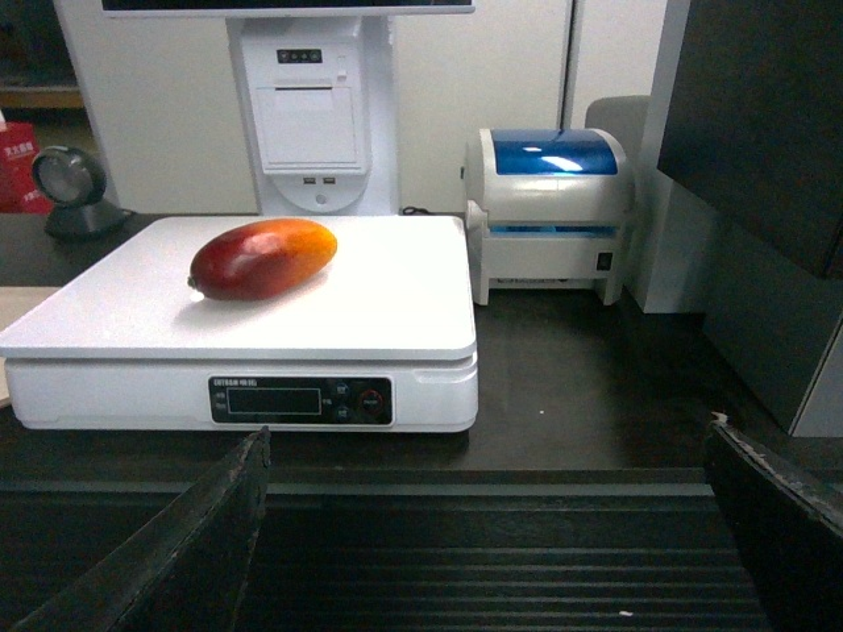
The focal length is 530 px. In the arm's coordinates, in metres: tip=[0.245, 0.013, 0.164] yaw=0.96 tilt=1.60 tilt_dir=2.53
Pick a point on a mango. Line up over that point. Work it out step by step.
Mango: pixel (262, 258)
Spot straight below the gripper: below the picture
Gap right in the picture ≈ -0.140 m
Gap up in the picture ≈ 0.296 m
Picture right, in the arm's axes = (cos(yaw), sin(yaw)) = (cos(0.96), sin(0.96)) = (0.574, 0.819)
Picture up, in the arm's axes = (-sin(yaw), cos(yaw)) = (-0.819, 0.574)
Move = gap right * picture right + gap up * picture up = -0.140 * (0.574, 0.819) + 0.296 * (-0.819, 0.574) = (-0.323, 0.055) m
New position = tip + move = (0.245, 0.013) + (-0.323, 0.055) = (-0.078, 0.068) m
Length of the move = sqrt((-0.323)^2 + 0.055^2) = 0.328 m
Lined up already (within 0.02 m)? 0.328 >= 0.02, so no
